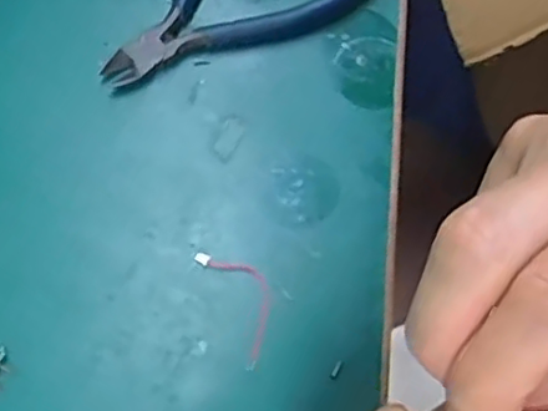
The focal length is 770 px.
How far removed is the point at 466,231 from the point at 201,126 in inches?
5.39

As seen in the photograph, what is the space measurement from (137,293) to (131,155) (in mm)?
51

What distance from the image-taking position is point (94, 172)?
0.904ft

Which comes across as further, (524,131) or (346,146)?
(346,146)

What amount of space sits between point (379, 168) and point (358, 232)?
0.026m

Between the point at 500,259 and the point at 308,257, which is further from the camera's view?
the point at 308,257

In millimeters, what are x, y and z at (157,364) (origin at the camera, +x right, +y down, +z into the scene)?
(-40, 54, 261)

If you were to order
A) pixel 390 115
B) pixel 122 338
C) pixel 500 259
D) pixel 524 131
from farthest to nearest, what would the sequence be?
pixel 390 115 > pixel 122 338 > pixel 524 131 > pixel 500 259

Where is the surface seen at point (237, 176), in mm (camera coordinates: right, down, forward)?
(-13, -11, 281)

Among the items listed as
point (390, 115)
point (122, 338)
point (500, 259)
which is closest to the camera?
point (500, 259)

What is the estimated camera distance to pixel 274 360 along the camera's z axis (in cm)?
26.4

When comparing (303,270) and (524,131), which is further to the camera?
(303,270)

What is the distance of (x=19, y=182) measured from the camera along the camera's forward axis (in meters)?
0.272

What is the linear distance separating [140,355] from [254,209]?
2.57 inches

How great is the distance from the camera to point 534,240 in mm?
170

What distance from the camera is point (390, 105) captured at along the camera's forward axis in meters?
0.294

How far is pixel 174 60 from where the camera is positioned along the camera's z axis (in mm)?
289

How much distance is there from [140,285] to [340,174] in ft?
0.274

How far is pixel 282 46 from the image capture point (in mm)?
297

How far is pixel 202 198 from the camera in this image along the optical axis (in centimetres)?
27.7

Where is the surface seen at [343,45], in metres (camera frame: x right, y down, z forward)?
(0.027, -0.062, 0.299)

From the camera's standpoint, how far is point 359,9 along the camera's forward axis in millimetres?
301

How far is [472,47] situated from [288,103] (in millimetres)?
205
